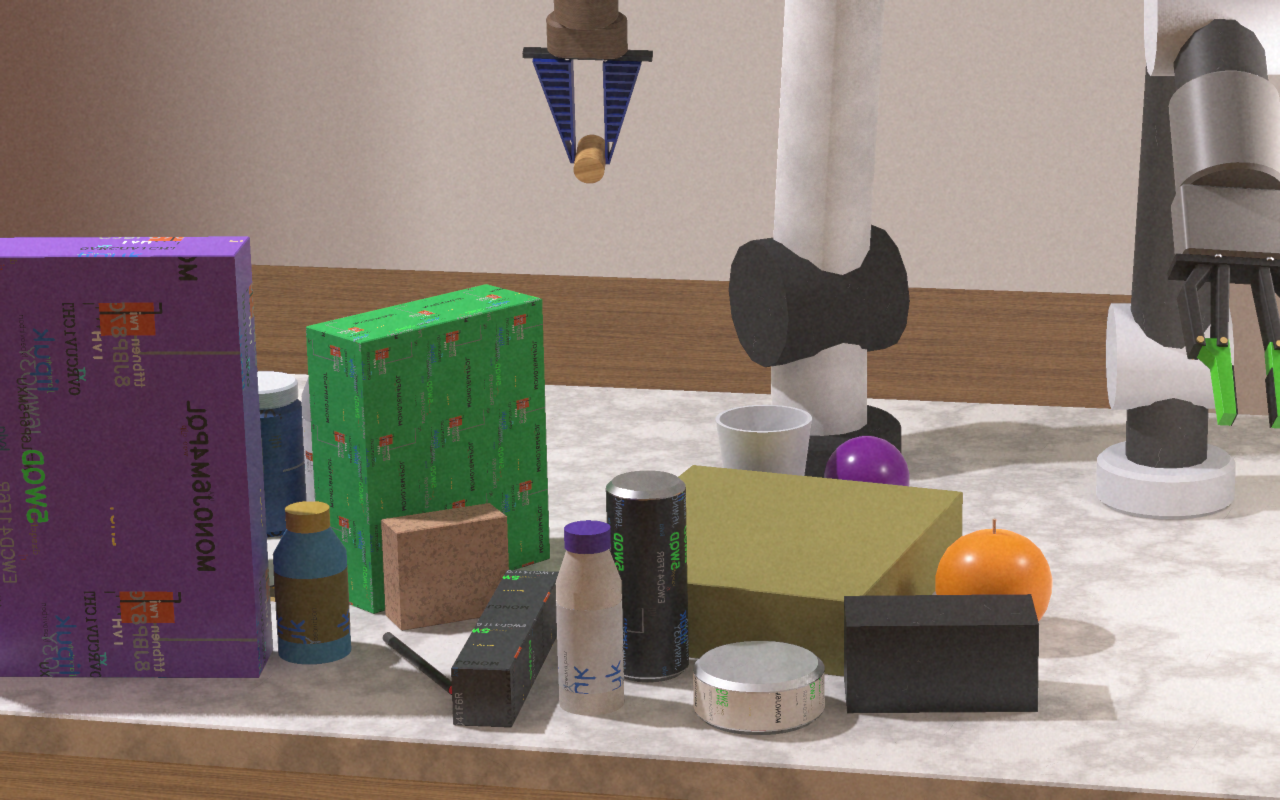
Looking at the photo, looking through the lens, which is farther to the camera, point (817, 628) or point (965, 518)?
point (965, 518)

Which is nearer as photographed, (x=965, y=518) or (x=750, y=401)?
(x=965, y=518)

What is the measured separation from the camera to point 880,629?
6.593ft

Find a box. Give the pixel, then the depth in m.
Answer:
[443,564], 2.189 m

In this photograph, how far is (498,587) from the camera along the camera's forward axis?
2.153 m

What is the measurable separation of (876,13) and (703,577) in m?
0.516

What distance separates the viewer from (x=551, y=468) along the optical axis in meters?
2.546

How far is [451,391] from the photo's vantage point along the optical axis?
2.232 m

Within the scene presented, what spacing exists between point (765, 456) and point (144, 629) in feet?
1.674

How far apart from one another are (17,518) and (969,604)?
2.081ft

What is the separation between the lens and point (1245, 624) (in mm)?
2168

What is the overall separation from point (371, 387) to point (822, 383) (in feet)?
1.478

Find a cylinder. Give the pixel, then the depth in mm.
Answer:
[590,159], 2845 mm

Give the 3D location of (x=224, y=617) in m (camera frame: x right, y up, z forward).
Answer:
(-0.278, -0.146, 2.097)

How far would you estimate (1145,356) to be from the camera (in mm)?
2365

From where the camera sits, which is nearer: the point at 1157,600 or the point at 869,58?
the point at 1157,600

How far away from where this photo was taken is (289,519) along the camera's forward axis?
2118mm

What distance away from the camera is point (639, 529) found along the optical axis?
6.732 ft

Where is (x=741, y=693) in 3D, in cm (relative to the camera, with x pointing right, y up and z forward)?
(6.4, -18.6, 198.3)
